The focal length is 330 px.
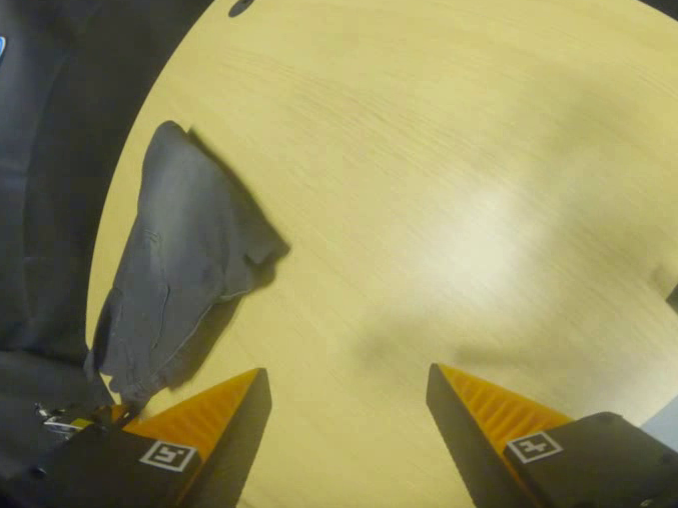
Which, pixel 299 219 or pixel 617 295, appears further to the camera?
pixel 299 219

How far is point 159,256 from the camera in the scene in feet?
0.899

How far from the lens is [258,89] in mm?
258

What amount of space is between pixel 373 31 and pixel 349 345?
10.52 inches

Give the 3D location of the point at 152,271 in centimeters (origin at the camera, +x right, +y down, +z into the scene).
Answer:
(-18.8, 2.2, 28.5)

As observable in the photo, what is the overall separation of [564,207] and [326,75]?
20.1 centimetres

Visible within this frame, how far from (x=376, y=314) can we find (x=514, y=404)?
10.7 cm

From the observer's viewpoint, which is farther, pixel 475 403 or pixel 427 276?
pixel 427 276

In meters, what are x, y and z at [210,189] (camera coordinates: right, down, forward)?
(-0.101, -0.057, 0.233)

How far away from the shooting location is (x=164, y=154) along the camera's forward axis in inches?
10.66

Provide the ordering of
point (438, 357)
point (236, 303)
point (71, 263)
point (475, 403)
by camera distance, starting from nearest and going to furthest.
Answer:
point (475, 403) < point (438, 357) < point (236, 303) < point (71, 263)

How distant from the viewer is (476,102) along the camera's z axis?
0.514 ft

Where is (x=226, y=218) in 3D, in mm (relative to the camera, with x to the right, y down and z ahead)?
(-83, -29, 224)

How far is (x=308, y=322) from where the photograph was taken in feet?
0.710

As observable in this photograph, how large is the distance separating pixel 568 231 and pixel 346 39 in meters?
0.232

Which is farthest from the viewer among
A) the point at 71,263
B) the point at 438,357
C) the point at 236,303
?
the point at 71,263

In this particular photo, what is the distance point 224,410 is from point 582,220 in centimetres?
18.9

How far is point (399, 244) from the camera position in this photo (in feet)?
0.601

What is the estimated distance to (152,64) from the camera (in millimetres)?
435

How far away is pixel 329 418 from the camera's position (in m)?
0.205

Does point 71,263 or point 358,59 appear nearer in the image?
point 358,59

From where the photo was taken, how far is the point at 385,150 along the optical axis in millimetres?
189

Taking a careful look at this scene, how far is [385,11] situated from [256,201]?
0.703 ft
